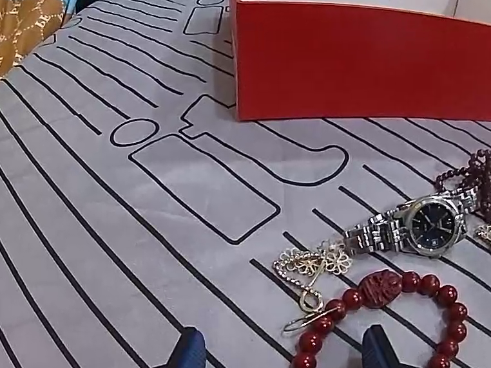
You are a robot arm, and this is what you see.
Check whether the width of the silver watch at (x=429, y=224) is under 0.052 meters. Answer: Yes
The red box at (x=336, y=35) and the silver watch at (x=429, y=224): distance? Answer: 0.098 meters
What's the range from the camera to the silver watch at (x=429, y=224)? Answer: 0.152 meters
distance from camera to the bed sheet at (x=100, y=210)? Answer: 0.160 meters
